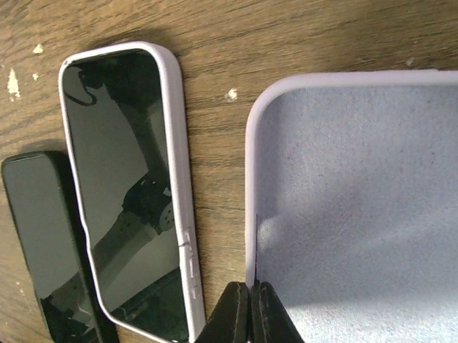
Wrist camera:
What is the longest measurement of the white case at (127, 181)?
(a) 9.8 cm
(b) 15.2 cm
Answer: (b)
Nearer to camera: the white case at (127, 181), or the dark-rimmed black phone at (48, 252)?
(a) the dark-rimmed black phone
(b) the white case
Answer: (b)
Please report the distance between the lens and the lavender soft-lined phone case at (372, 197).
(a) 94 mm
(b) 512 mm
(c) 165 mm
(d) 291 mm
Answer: (a)
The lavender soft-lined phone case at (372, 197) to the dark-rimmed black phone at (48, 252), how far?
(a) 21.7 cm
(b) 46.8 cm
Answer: (a)
